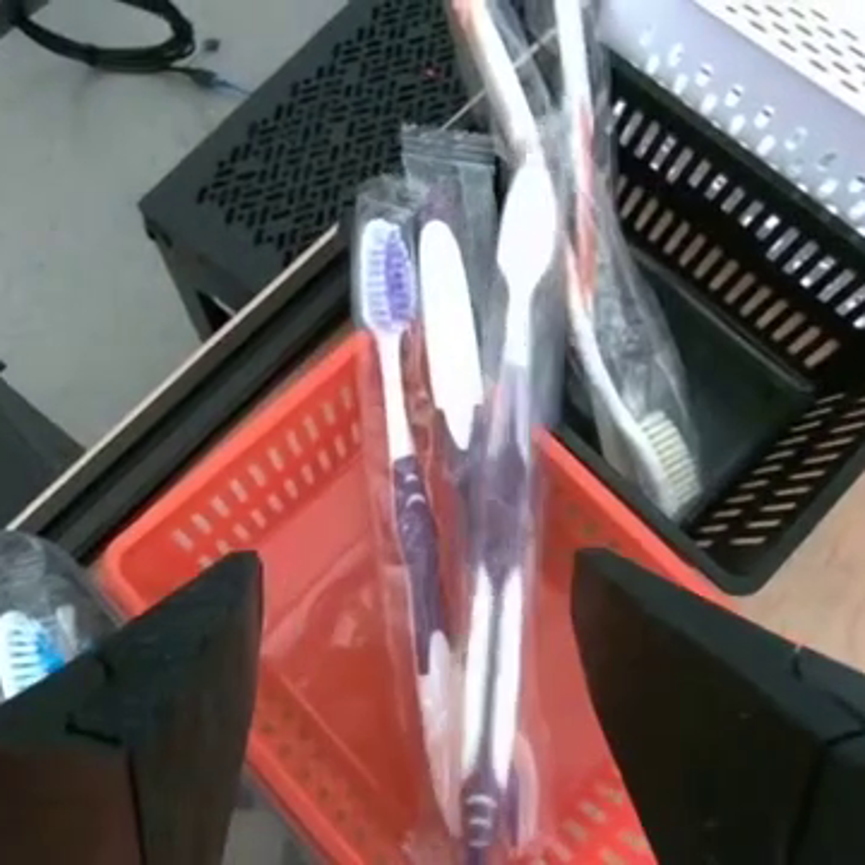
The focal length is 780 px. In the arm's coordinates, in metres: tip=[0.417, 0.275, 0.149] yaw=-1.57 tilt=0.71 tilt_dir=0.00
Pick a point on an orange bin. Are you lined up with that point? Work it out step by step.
Orange bin: at (284, 520)
Going straight down, the gripper lands at: (373, 662)
Gap right in the image ≈ -0.028 m
Gap up in the image ≈ 0.044 m
Image right, in the arm's axes = (cos(yaw), sin(yaw)) = (cos(-1.57), sin(-1.57)) = (0.001, -1.000)
Image up, in the arm's axes = (-sin(yaw), cos(yaw)) = (1.000, 0.001)
Move = gap right × image right + gap up × image up = -0.028 × (0.001, -1.000) + 0.044 × (1.000, 0.001) = (0.044, 0.028) m
Goal = tip + move = (0.417, 0.275) + (0.044, 0.028) = (0.461, 0.303) m
Distance to move = √(0.044² + 0.028²) = 0.052 m
Lined up (within 0.02 m)? 0.052 ≥ 0.02, so no
